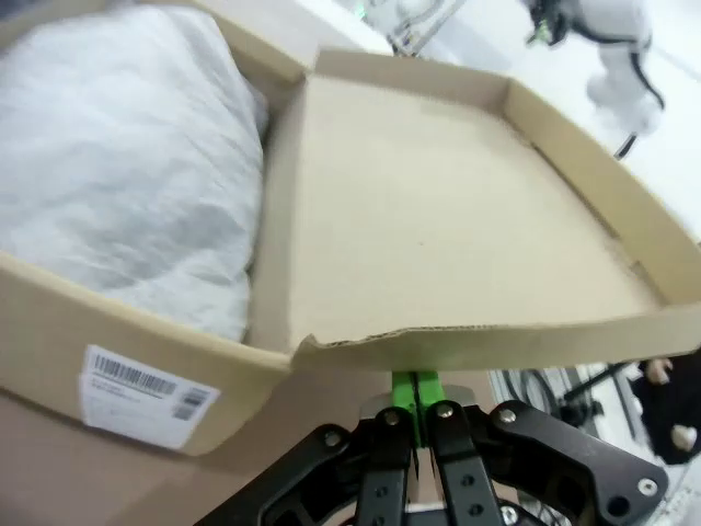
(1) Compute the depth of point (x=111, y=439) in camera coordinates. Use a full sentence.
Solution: Looking through the camera, point (x=111, y=439) is about 177 millimetres away.
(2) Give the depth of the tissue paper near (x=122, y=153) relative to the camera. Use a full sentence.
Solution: The picture puts the tissue paper near (x=122, y=153) at a depth of 172 millimetres.
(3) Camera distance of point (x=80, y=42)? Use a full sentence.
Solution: Looking through the camera, point (x=80, y=42) is about 186 millimetres away.
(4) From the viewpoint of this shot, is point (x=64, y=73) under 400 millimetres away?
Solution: Yes.
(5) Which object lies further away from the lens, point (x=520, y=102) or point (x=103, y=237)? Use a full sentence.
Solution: Measured from the camera, the farther of point (x=520, y=102) and point (x=103, y=237) is point (x=520, y=102).
